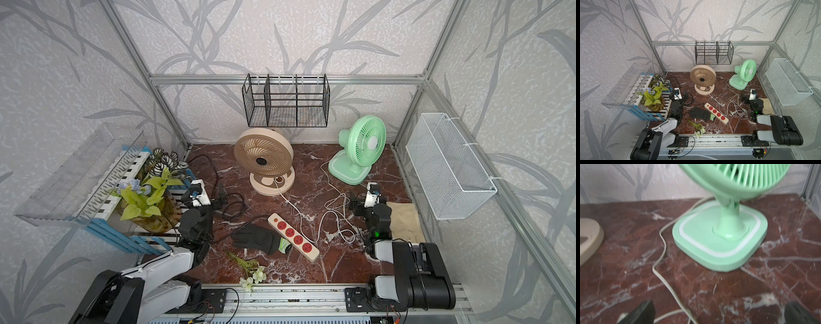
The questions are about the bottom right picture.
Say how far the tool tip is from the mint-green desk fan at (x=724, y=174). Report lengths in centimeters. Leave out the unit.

10.9

